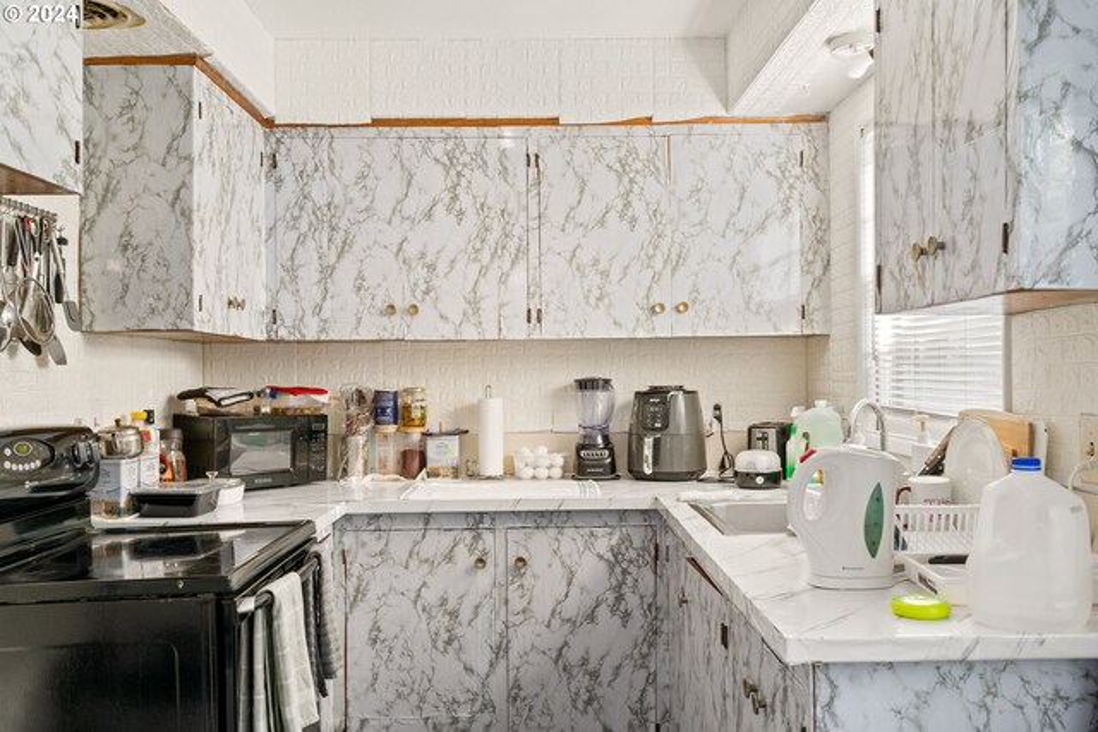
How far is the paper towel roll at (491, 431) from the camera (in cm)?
386.5
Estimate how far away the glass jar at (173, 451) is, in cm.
329.3
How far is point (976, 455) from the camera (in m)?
2.361
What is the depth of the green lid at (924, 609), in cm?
168.7
